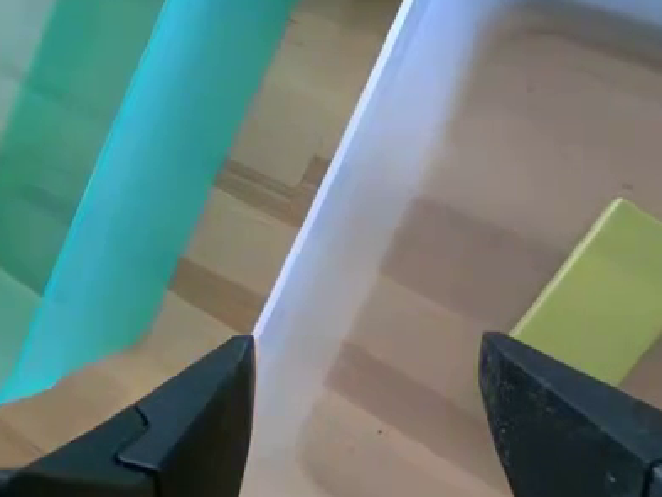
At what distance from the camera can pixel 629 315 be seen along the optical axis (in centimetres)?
15.1

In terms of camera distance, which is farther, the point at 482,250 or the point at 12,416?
the point at 12,416

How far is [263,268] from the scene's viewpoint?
0.662 feet

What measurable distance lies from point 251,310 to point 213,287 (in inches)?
0.73

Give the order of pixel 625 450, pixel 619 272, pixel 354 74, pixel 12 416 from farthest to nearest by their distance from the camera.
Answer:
1. pixel 12 416
2. pixel 354 74
3. pixel 619 272
4. pixel 625 450

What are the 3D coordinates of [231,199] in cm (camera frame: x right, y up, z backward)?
(-3.8, 1.8, -20.7)

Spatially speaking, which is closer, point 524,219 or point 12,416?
point 524,219

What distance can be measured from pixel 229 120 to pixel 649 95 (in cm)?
13.6

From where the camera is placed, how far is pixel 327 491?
0.19 m

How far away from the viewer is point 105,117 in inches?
8.88

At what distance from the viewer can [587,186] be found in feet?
0.55

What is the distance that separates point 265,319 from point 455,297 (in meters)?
0.08

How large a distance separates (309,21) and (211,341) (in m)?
0.12

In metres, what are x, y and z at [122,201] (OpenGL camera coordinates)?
(-0.061, 0.014, -0.158)

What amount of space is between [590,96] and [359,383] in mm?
118

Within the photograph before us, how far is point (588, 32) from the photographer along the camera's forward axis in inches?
6.67

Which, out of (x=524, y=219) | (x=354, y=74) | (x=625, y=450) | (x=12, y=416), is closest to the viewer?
(x=625, y=450)

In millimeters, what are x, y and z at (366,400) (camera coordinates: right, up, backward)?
(12, -52, -187)

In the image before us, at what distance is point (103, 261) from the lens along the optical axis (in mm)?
163

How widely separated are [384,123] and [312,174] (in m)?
0.06

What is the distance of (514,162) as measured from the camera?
175mm

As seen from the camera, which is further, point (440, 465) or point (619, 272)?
point (440, 465)

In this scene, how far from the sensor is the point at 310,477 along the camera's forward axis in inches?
7.54
